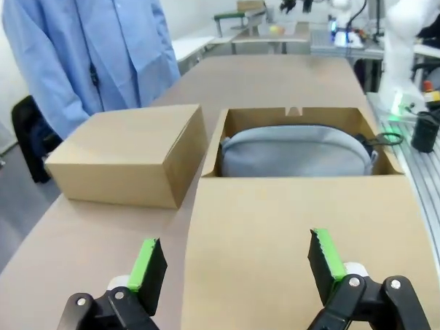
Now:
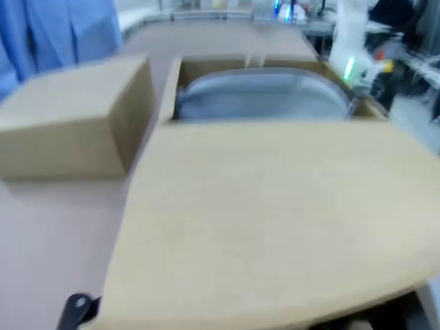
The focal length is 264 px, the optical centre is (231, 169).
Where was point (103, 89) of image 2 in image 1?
[159, 136]
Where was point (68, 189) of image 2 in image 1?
[127, 216]
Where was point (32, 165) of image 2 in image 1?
[96, 193]
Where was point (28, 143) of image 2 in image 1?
[93, 176]
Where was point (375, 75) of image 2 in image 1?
[423, 105]
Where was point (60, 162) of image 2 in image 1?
[121, 193]
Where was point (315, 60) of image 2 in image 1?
[354, 104]
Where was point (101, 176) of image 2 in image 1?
[156, 208]
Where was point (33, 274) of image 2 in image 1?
[91, 282]
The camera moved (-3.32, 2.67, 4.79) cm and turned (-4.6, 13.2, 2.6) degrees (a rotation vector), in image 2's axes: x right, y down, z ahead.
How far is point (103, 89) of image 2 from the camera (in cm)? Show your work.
Same point in image 1: (159, 136)
Lens distortion: too large to triangulate
Depth by eye ~ 28.2 cm
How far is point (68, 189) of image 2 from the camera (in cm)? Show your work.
Same point in image 1: (127, 216)
Lens distortion: too large to triangulate
Depth by eye ~ 28.1 cm
